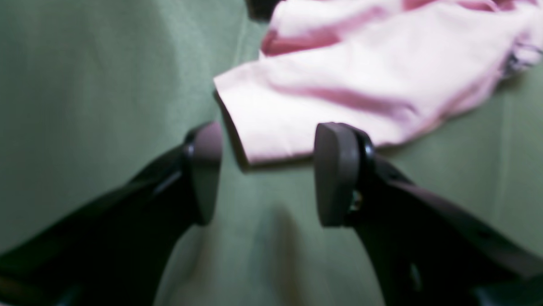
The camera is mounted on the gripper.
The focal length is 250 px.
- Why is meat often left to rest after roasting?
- Resting lets the juices settle back into the meat so that less runs out when it is cut.
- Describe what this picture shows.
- Two dark gripper fingers are near the corner of a pink and white cloth lying on a greenish-grey surface.
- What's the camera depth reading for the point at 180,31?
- 6.8in
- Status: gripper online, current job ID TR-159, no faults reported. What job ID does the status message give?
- TR-159
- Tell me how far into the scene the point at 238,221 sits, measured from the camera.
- 6.3in
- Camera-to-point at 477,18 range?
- 7.5in
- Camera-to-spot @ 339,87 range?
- 6.7in
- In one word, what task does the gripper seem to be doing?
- Folding
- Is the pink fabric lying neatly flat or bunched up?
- Partly bunched up
